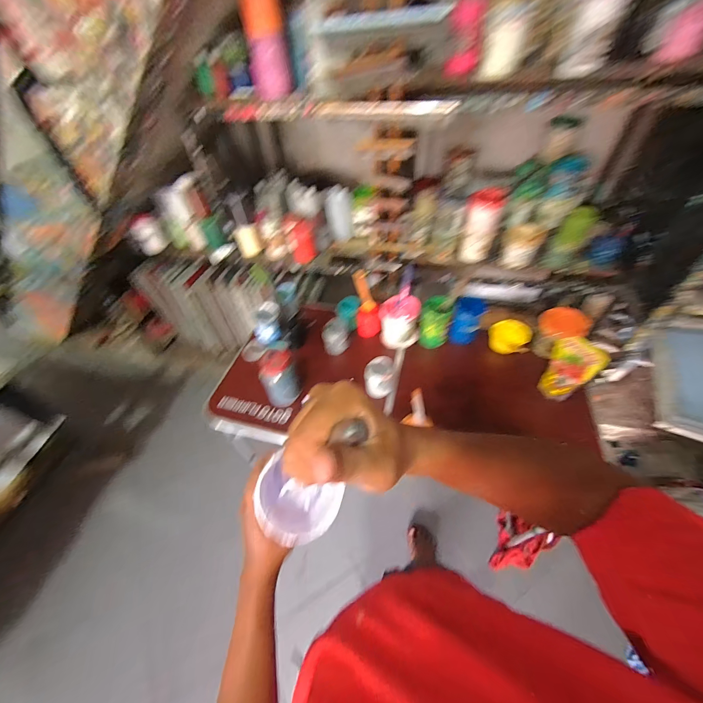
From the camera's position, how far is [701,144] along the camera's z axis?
2.631 feet

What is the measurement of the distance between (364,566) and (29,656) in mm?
1211

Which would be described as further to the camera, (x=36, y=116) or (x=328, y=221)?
(x=328, y=221)

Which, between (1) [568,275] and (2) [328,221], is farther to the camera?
(2) [328,221]

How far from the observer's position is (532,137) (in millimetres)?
1207

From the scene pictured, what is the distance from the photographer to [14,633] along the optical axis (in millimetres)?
1097

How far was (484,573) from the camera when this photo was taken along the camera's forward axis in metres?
1.215

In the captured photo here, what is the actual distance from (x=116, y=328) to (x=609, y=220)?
262.9 centimetres

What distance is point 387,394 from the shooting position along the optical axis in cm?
94.6

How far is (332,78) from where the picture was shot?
0.824 metres

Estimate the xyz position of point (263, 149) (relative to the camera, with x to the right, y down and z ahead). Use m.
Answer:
(-0.433, -0.997, 1.489)

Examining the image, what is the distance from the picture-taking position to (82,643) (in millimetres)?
1158

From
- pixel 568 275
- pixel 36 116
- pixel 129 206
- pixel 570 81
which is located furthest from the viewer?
pixel 129 206

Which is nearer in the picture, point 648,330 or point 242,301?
point 648,330

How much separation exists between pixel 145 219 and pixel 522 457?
5.726 ft

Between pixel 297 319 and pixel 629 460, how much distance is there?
67.05 inches

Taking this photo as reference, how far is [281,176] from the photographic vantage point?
4.657 ft

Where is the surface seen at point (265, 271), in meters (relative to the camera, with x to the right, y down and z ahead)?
(-0.402, -0.374, 1.408)

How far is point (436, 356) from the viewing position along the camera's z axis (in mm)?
1175

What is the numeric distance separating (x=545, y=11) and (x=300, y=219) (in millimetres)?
1070

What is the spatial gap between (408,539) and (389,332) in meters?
0.884

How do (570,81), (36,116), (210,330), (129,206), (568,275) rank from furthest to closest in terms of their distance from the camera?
(210,330) > (129,206) > (568,275) > (36,116) > (570,81)

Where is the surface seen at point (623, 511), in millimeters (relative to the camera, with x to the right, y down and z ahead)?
(224, 132, 249)
